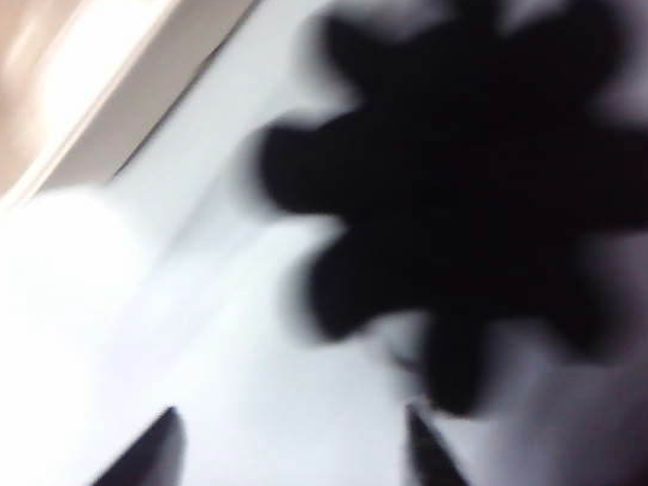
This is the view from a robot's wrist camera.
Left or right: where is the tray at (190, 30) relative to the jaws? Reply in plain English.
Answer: That's left.
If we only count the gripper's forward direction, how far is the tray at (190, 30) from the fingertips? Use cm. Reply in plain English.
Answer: Close to 9.9 centimeters.
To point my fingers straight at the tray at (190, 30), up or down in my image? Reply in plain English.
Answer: Shift up, then it points at the tray at (190, 30).
